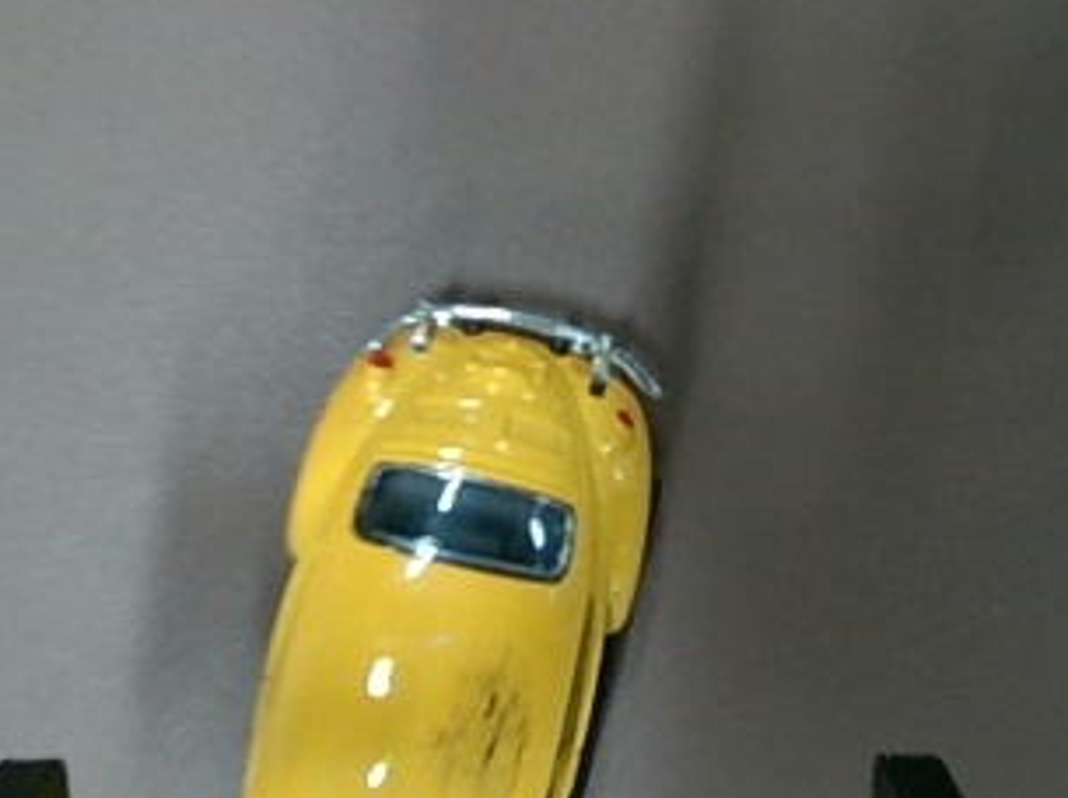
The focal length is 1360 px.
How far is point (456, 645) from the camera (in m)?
0.167
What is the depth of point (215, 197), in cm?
19.3
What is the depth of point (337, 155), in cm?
19.3
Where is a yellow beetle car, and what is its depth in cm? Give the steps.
Position in the image: (467, 526)
Opposite edges: (267, 669), (584, 743)
Size in pixels = √((584 − 267)² + (743 − 669)²) = 326 px
Actual size ≈ 4.2 cm
Distance from the camera = focal length × actual size / size in pixels = 1360 × 4.2 / 326 = 17.5 cm
